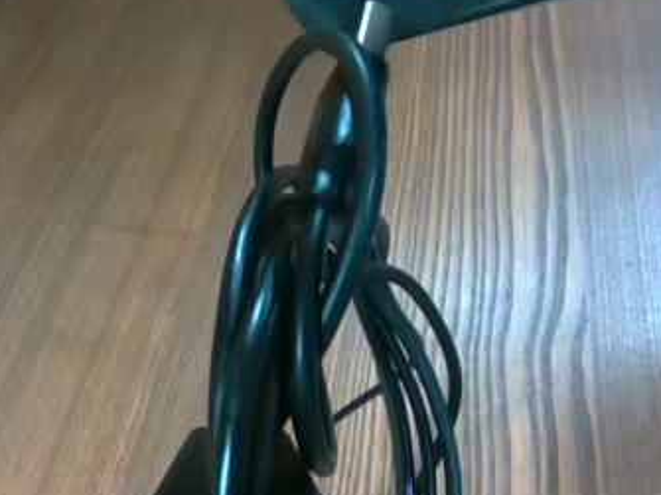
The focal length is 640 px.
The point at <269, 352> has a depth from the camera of 91 mm.
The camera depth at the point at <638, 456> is 362 mm.
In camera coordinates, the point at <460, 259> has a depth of 448 mm.
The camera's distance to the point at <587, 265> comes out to 432 mm.
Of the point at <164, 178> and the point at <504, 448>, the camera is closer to the point at <504, 448>.
